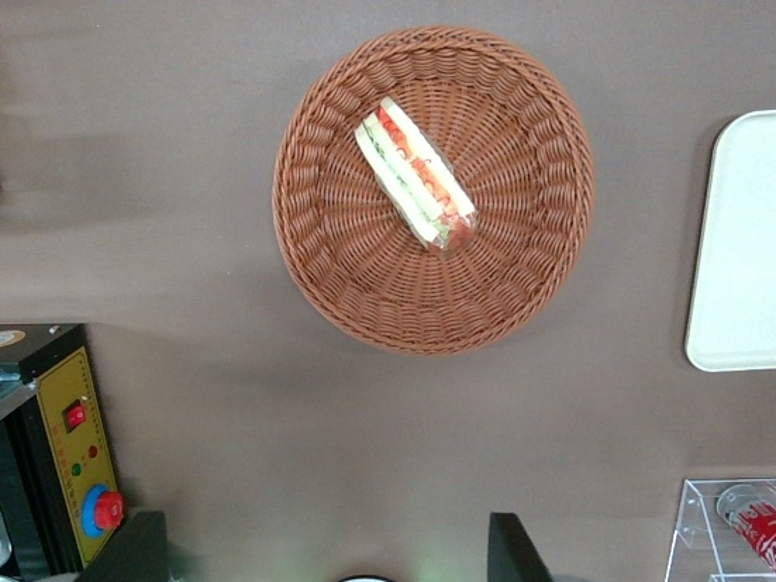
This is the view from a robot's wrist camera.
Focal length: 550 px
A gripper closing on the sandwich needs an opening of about 2 in.
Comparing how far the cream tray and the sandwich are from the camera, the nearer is the sandwich.
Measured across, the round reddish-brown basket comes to 11 in.
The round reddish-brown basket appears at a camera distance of 22 in.
